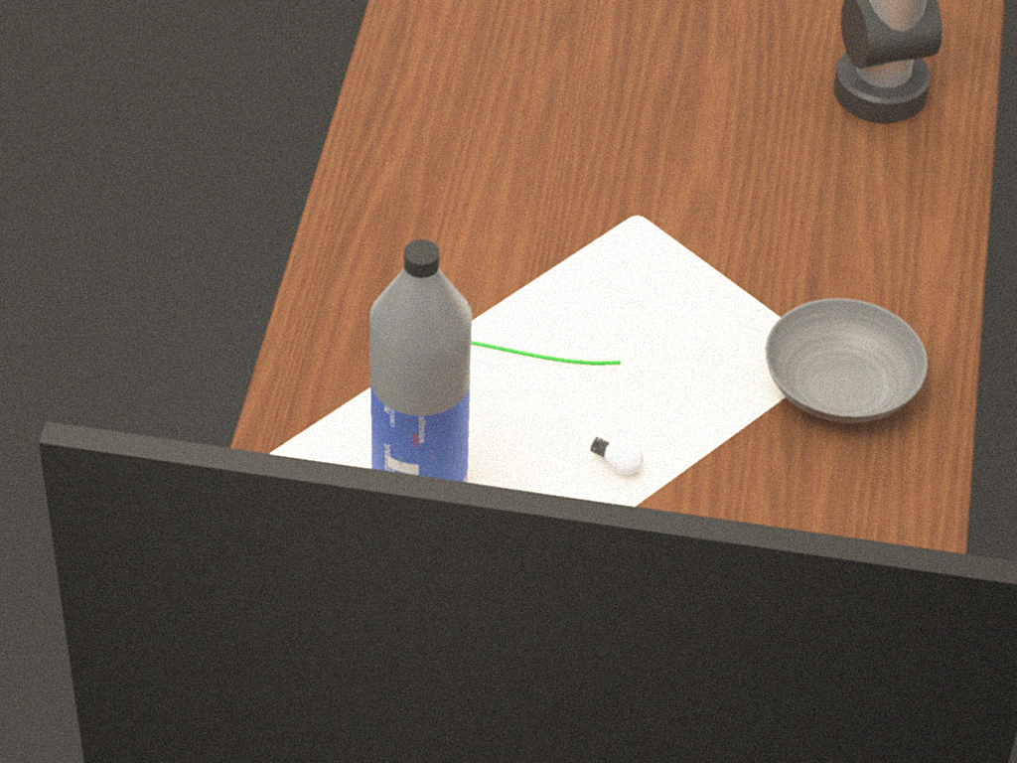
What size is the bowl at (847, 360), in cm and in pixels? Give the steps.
True size ≈ 15.2 cm
Edge pixels: (766, 360), (926, 360)
Apparent size = 926 - 766 = 160 px
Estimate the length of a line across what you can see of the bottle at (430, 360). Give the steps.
True size ≈ 8.5 cm
Edge pixels: (370, 360), (470, 360)
Apparent size = 470 - 370 = 100 px
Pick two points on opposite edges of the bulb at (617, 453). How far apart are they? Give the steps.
True size ≈ 5.3 cm
Edge pixels: (592, 441), (641, 465)
Apparent size = √((641 - 592)² + (465 - 441)²) = 55 px
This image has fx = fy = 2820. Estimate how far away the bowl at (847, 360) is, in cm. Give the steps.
Distance = focal length · true size / apparent size = 2820 · 15.2 / 160 = 267.9 cm
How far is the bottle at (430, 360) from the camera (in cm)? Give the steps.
Distance = focal length · true size / apparent size = 2820 · 8.5 / 100 = 239.7 cm
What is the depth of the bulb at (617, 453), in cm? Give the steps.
Distance = focal length · true size / apparent size = 2820 · 5.3 / 55 = 271.7 cm
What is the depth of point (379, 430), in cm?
248.3
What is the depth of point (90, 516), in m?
2.008
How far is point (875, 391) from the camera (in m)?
2.683
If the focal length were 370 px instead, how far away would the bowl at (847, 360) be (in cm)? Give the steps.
Distance = focal length · true size / apparent size = 370 · 15.2 / 160 = 35.1 cm
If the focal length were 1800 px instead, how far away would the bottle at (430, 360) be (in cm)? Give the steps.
Distance = focal length · true size / apparent size = 1800 · 8.5 / 100 = 153.0 cm
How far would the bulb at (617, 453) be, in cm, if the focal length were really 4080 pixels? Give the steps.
Distance = focal length · true size / apparent size = 4080 · 5.3 / 55 = 393.2 cm
